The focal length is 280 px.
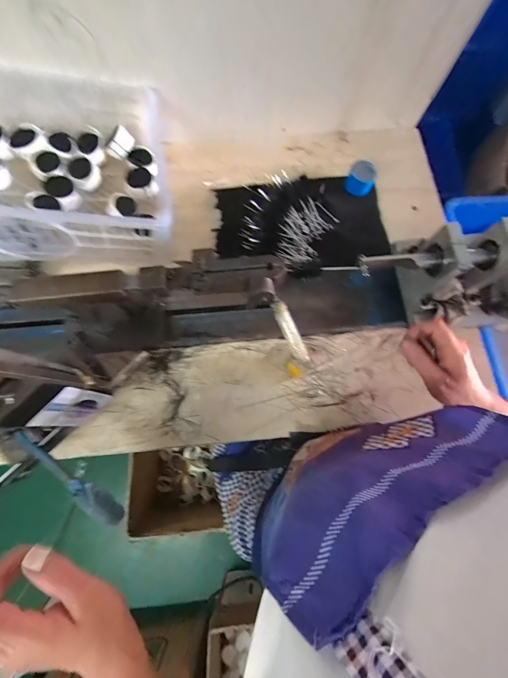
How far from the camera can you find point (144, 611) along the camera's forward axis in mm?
888

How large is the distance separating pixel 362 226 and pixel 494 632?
21.61 inches

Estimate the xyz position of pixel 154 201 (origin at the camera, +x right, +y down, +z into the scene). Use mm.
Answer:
(-188, -260, 527)

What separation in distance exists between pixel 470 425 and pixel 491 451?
0.037 meters

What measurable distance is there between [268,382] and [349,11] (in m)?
0.633

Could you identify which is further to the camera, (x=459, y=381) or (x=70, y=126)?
(x=70, y=126)

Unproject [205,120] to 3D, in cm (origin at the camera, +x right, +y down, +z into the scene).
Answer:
(-9.9, -44.6, 57.0)

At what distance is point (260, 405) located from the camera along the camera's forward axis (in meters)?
0.456

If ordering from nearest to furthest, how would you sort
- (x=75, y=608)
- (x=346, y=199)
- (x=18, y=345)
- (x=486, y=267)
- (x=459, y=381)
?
(x=75, y=608) < (x=459, y=381) < (x=486, y=267) < (x=18, y=345) < (x=346, y=199)

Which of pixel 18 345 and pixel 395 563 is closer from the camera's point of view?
pixel 395 563

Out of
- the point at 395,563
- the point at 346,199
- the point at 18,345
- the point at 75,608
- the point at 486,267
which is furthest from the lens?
the point at 346,199

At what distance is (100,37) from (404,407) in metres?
0.728

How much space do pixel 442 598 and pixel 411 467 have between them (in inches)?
3.42

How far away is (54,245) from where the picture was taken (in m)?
0.434

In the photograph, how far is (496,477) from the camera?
7.62 inches

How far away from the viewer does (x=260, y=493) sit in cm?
43.4

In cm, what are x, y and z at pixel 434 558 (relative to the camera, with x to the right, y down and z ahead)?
(10.6, 12.9, 16.4)

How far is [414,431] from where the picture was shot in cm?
27.9

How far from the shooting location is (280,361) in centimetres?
47.1

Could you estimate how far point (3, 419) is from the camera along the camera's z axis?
0.257 meters

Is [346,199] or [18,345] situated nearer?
[18,345]

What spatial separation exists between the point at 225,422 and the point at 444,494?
1.022ft

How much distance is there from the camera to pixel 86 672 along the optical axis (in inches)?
8.83
